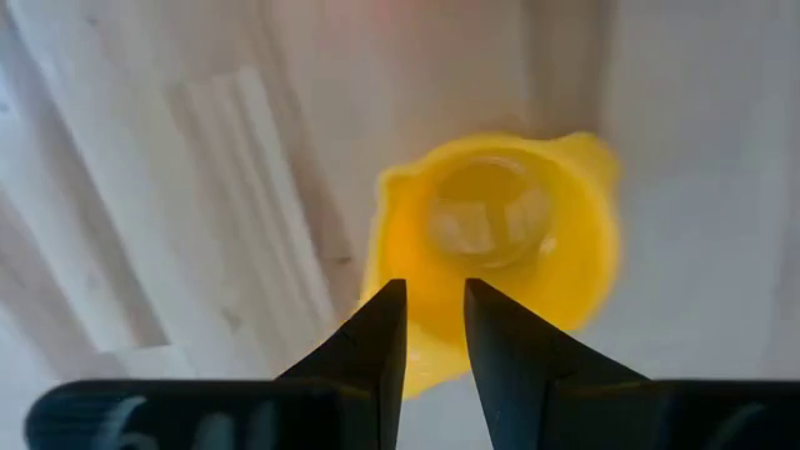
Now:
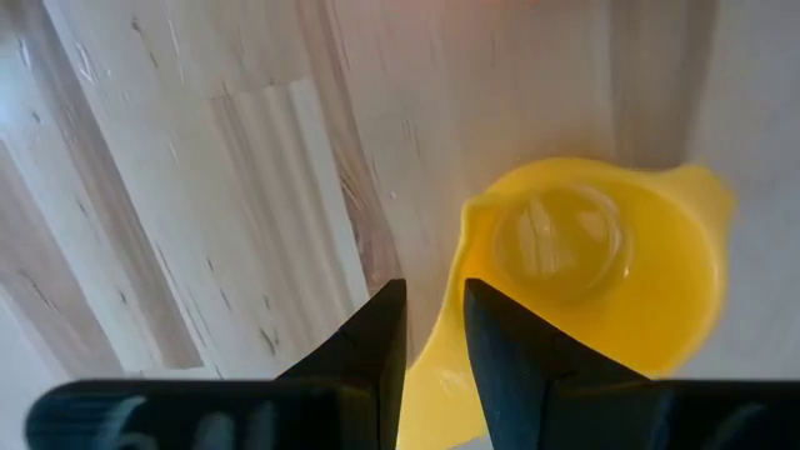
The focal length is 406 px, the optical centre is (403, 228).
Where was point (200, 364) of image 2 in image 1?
[168, 342]
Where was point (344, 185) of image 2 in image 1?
[291, 168]
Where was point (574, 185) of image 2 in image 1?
[500, 163]
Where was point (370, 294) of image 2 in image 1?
[322, 272]
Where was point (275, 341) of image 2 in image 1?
[236, 319]
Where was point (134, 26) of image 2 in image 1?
[90, 22]
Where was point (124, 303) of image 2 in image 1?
[94, 286]
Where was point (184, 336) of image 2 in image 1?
[152, 318]
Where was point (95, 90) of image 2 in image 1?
[58, 83]
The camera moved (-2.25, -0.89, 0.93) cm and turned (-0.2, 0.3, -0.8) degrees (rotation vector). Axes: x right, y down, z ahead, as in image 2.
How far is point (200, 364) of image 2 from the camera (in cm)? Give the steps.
Match in image 1: (168, 342)
Lens distortion: small
Corrected for the turn = (168, 342) rotated by (0.2, -0.3, 0.8) degrees = (164, 338)
Shift in x = 164 - 200 = -36 px
Pixels from centre = 164 - 403 = -239 px
Depth = (focal length * move right - pixels from centre * move ahead) / shift = (406 * (-2.25) - (-239) * 0.93) / (-36) = (-913.5 - (-222.27)) / (-36) = -691.23 / (-36) = 19.2 cm
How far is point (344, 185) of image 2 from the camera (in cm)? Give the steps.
Match in image 1: (291, 168)
Lens distortion: small
Corrected for the turn = (291, 168) rotated by (0.2, -0.3, 0.8) degrees = (290, 165)
Shift in x = 290 - 344 = -54 px
Pixels from centre = 290 - 403 = -113 px
Depth = (focal length * move right - pixels from centre * move ahead) / shift = (406 * (-2.25) - (-113) * 0.93) / (-54) = (-913.5 - (-105.09)) / (-54) = -808.41 / (-54) = 15.0 cm
